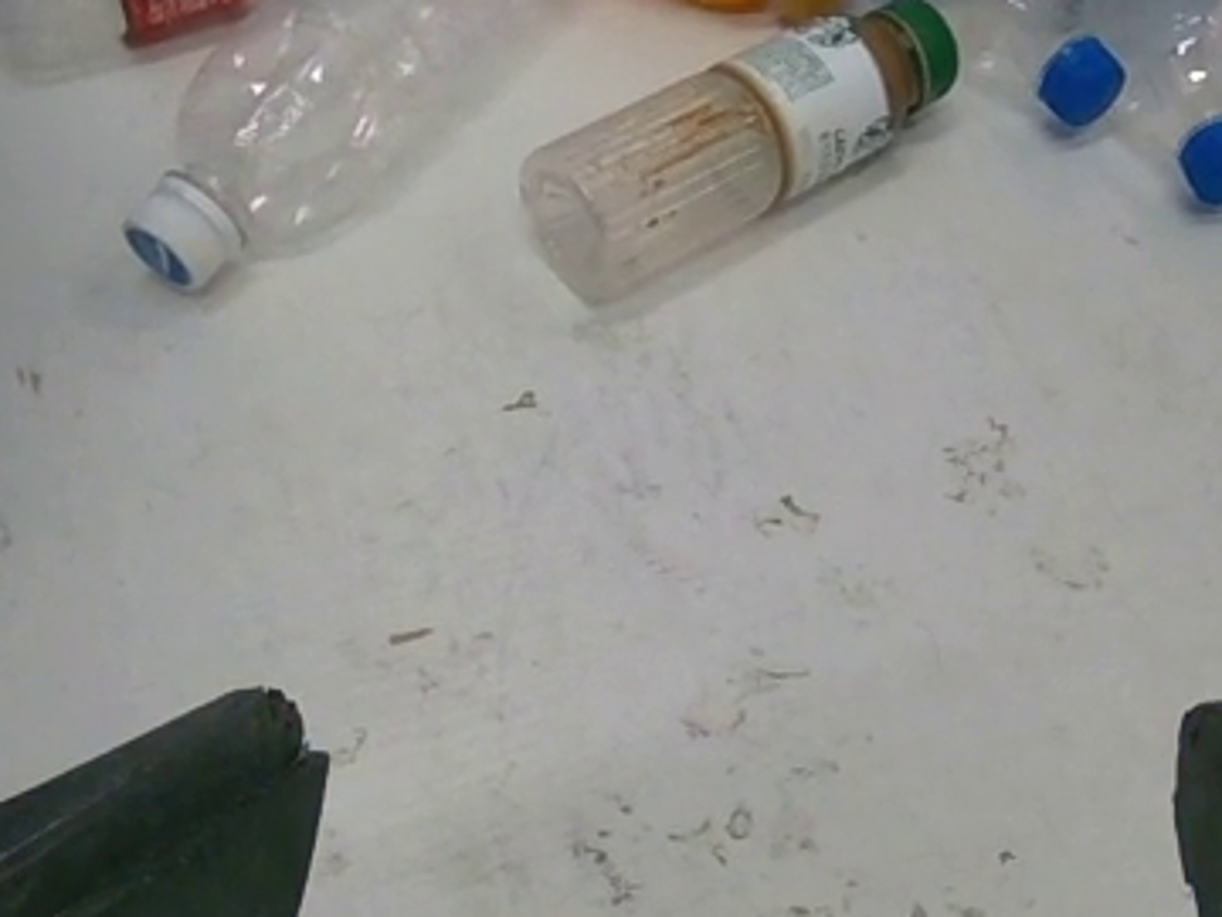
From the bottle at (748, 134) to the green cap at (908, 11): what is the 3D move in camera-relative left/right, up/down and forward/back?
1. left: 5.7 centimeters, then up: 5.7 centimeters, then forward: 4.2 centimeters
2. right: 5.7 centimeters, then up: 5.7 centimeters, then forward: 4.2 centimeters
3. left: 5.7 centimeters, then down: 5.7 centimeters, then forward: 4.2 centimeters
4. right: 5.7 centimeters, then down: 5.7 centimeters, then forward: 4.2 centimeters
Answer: 2.
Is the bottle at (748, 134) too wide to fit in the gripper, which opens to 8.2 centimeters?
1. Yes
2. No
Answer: 2.
